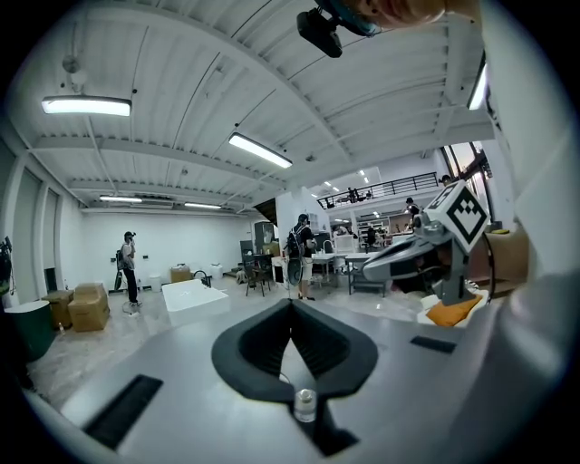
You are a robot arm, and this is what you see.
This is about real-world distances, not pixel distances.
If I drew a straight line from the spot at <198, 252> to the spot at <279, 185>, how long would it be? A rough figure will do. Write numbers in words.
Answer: Three hundred ninety-five centimetres.
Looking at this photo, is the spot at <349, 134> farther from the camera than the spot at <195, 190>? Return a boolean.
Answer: False
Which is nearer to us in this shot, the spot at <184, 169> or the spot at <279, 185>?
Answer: The spot at <184, 169>.
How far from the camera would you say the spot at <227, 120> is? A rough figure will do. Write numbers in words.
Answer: One hundred fifty-five centimetres.
